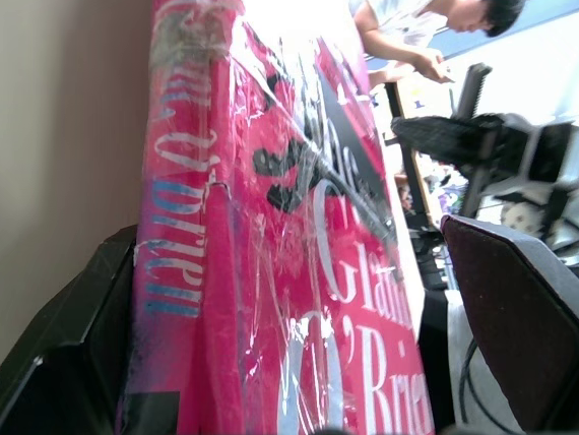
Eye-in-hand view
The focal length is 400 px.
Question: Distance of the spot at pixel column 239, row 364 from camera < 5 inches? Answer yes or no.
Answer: Yes.

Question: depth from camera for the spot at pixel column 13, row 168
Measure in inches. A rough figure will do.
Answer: 4

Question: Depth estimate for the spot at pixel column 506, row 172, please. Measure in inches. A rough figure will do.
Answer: 11

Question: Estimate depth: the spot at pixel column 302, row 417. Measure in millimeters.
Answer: 87

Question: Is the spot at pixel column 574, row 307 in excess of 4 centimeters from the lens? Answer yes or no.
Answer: Yes.

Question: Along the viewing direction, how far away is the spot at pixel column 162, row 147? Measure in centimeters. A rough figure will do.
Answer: 8

